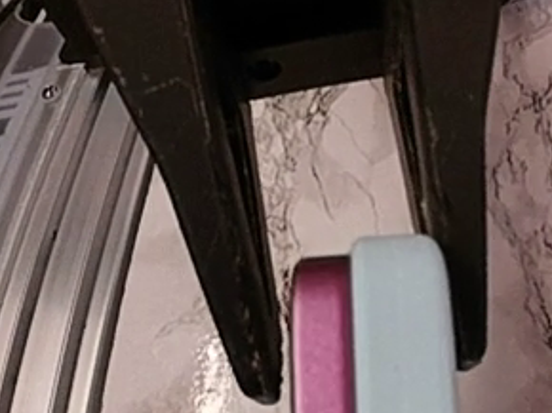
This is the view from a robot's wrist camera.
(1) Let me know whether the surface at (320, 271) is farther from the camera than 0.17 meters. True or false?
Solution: false
